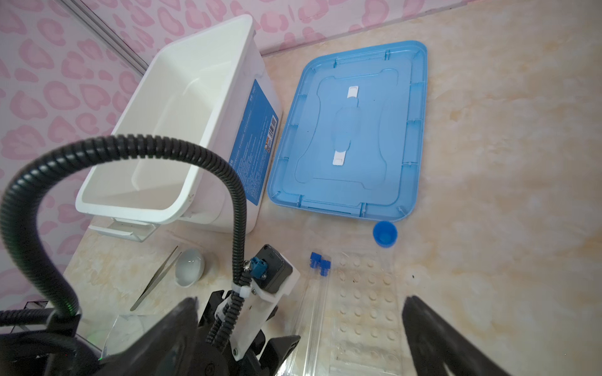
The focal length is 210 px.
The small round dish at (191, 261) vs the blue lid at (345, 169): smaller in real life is the small round dish.
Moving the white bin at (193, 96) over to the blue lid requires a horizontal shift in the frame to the right.
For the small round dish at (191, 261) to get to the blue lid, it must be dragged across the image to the right.
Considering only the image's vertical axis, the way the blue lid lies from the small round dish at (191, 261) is up.
